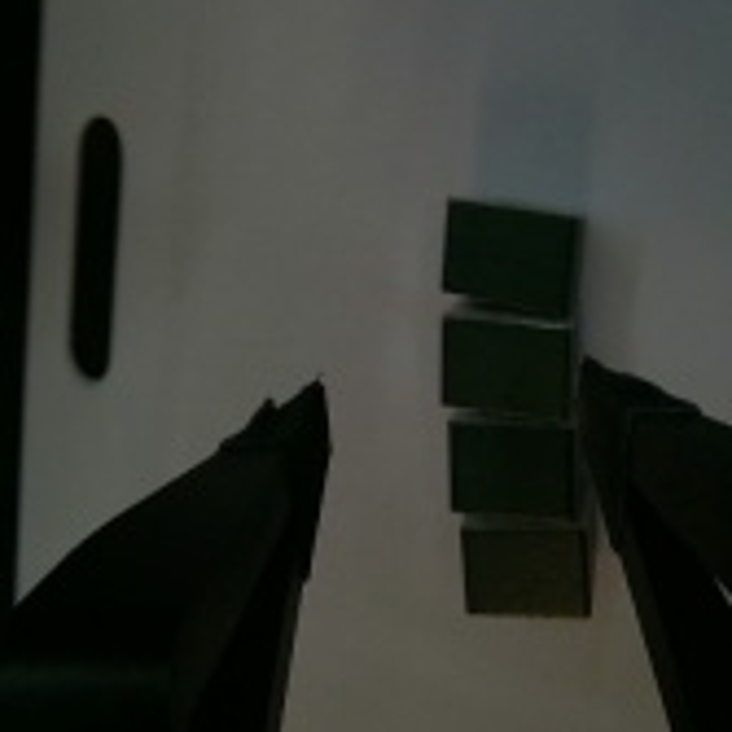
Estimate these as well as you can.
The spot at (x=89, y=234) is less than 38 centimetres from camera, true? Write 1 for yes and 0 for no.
1
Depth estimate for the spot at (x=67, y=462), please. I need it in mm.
Roughly 307 millimetres.
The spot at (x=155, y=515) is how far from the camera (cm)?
Roughly 9.6 centimetres.
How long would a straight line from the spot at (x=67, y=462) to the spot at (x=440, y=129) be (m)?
Roughly 0.195 metres.
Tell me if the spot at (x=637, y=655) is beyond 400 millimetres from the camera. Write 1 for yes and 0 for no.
0
